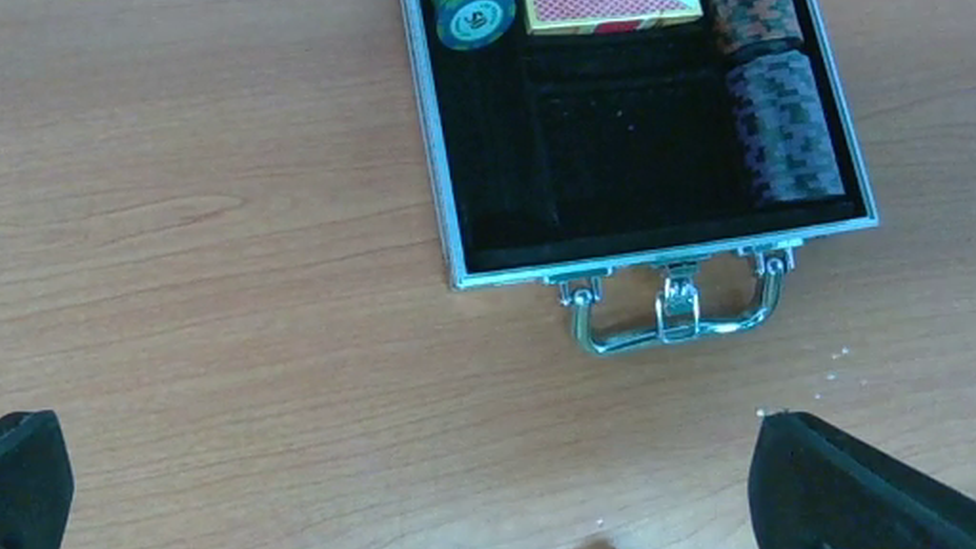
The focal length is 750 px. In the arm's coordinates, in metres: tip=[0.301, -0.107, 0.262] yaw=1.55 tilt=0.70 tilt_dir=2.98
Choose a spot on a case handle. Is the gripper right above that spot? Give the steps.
Case handle: at (681, 323)
Going straight down, the gripper lands at: (348, 409)
Error right in the picture ~ 0.154 m
Error up in the picture ~ 0.038 m
Picture right, in the arm's axes = (cos(yaw), sin(yaw)) = (cos(1.55), sin(1.55)) = (0.021, 1.000)
Picture up, in the arm's axes = (-sin(yaw), cos(yaw)) = (-1.000, 0.021)
Move = error right * picture right + error up * picture up = 0.154 * (0.021, 1.000) + 0.038 * (-1.000, 0.021) = (-0.035, 0.155) m
Target = tip + move = (0.301, -0.107) + (-0.035, 0.155) = (0.266, 0.048) m
Distance to move = sqrt((-0.035)**2 + 0.155**2) = 0.159 m
Lined up (within 0.02 m)? 0.159 >= 0.02, so no
